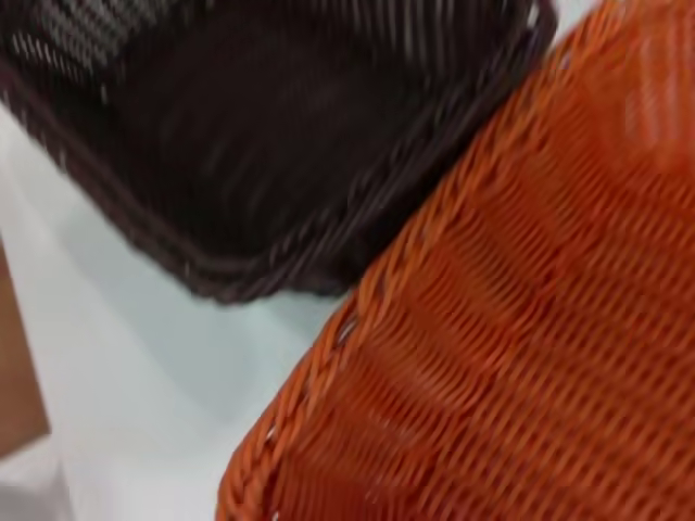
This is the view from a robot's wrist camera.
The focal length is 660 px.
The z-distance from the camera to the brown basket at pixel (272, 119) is 39.8 cm.
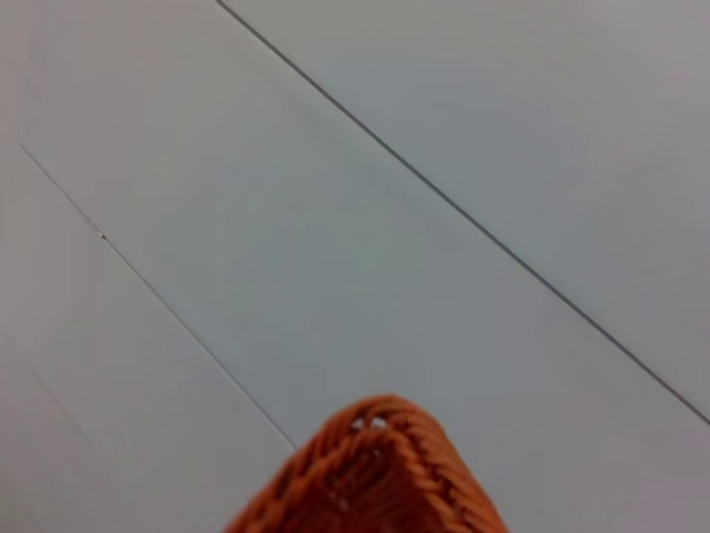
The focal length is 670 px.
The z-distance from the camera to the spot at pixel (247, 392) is 74.3 cm.
